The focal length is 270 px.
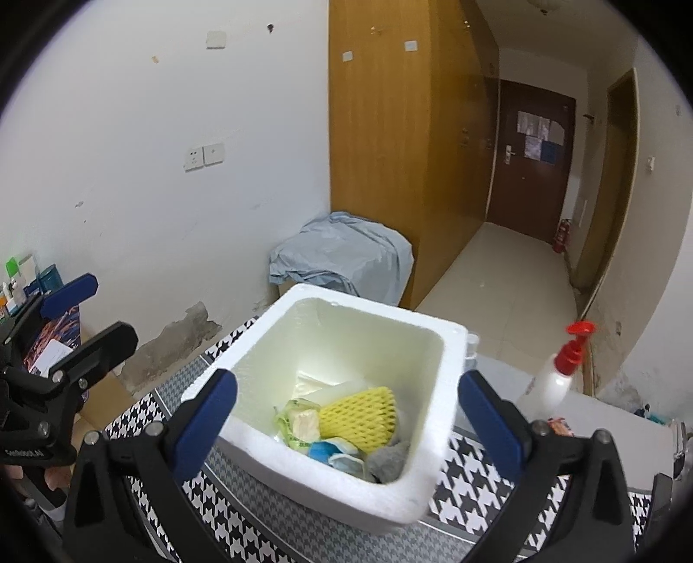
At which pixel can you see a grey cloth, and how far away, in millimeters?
(388, 461), 177 millimeters

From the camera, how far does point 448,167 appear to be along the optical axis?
1.35 meters

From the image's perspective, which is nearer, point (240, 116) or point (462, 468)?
point (462, 468)

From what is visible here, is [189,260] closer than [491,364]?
No

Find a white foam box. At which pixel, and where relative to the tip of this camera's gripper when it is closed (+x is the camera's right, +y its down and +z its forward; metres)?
[425, 485], offset (0.042, 0.070, -0.014)

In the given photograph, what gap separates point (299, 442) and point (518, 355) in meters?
1.55

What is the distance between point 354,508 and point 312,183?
4.821 ft

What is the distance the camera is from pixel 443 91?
3.200 feet

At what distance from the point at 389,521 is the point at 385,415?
0.432 feet

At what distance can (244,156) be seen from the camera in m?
0.97

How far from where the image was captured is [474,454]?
0.26 m

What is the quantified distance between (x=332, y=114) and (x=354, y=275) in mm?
936

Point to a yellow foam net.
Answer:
(362,416)

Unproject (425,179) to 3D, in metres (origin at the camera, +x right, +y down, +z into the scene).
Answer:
(0.370, -0.545, 1.138)

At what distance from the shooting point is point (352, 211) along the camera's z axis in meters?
1.50

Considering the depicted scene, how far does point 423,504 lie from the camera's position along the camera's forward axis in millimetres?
106

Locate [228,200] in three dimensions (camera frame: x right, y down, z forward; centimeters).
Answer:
(-51.1, -40.6, 101.1)

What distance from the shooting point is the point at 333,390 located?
28.4 cm

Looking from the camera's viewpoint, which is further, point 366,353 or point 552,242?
point 552,242

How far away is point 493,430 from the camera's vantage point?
7.3cm
